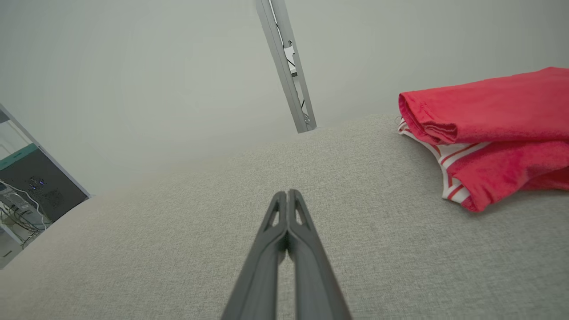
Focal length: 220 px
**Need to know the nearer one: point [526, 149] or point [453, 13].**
point [526, 149]

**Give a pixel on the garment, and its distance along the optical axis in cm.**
[493, 134], 15 cm

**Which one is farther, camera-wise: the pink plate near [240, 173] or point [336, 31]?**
Not in the image

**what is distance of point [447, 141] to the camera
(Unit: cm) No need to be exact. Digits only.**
17

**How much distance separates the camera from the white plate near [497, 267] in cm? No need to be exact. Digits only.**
Not in this picture

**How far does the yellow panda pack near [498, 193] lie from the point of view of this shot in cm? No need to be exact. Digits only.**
Not in this picture

